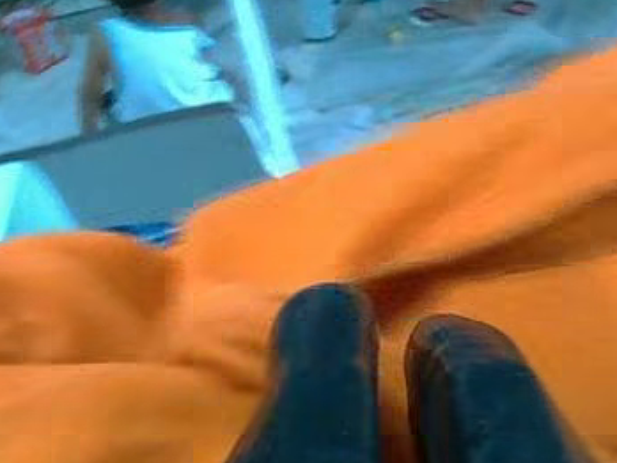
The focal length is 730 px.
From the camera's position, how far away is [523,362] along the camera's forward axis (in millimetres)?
77

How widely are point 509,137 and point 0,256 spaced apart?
100 millimetres

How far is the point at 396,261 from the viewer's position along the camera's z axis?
0.13 m

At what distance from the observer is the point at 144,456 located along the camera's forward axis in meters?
0.09

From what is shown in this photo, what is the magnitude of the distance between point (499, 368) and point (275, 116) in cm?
71.4

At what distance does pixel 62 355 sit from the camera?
0.13 m

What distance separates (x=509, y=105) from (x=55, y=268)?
0.10m

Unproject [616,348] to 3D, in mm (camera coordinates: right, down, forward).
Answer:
(49, 18, 110)

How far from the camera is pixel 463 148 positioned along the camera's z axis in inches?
5.23

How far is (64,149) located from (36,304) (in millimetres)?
740

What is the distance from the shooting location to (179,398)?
0.10m

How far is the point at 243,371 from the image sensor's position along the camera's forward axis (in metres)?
0.10

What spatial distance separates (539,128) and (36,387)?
0.09 meters

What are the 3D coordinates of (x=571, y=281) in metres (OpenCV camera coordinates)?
(0.045, 0.008, 0.120)

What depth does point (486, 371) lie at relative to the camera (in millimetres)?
74

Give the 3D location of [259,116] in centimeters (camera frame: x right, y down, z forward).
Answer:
(-5.2, -12.1, 78.5)

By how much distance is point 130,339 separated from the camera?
139 mm
